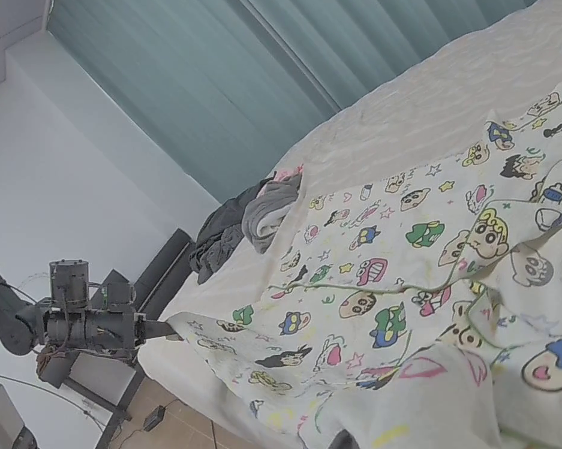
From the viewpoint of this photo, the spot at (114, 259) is 8.4 feet away.
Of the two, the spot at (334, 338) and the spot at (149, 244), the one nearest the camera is the spot at (334, 338).
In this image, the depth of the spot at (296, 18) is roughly 5.2 feet.
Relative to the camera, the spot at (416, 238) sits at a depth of 1.1 feet.
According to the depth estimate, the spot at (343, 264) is 1.4 feet from the camera.
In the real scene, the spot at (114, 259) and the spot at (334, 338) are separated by 8.9 feet, point to point.
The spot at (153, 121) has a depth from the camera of 8.8 feet.
